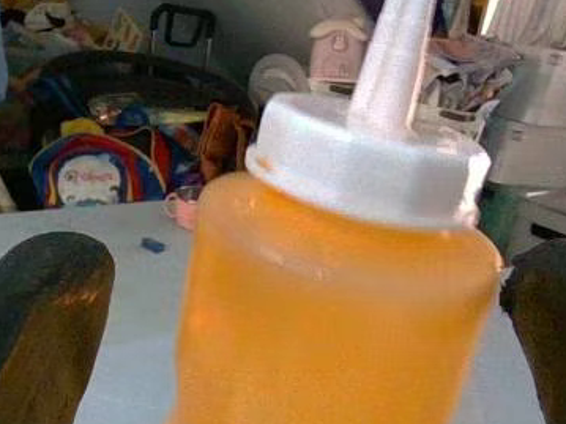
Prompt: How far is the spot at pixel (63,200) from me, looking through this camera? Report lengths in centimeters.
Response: Close to 139 cm.

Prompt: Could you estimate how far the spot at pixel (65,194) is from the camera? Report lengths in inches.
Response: The depth is 55 in.

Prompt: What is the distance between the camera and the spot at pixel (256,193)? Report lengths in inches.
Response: Close to 4 in.

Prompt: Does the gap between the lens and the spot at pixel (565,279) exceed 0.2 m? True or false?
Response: False.

